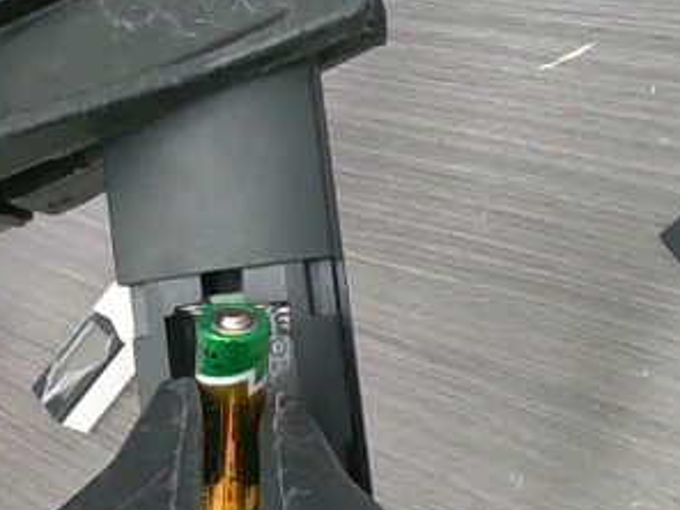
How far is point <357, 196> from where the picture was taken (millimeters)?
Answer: About 467 millimeters
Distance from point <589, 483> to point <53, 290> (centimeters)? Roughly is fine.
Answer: About 30 centimeters
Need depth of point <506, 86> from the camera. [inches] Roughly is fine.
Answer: About 18 inches
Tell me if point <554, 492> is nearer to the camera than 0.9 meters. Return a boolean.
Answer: True
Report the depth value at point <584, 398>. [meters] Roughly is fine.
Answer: About 0.39 meters
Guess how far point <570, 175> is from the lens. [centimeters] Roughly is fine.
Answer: About 42 centimeters
